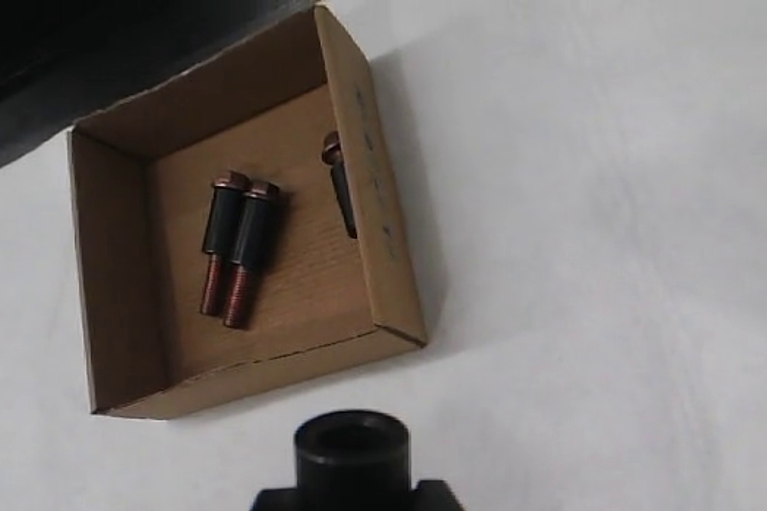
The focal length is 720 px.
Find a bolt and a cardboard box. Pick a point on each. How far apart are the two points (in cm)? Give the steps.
Bolt: pixel (226, 213), depth ~ 34.5 cm
Cardboard box: pixel (255, 110), depth ~ 36.5 cm
Gap in the image plane ~ 5.6 cm
Depth gap = 36.5 - 34.5 = 2.0 cm
Total distance = sqrt(gap in the image plane**2 + depth gap**2) = sqrt(5.6**2 + 2.0**2) = 5.9 cm
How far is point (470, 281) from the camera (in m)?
0.30
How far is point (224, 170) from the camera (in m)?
0.37
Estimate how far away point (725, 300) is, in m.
0.26
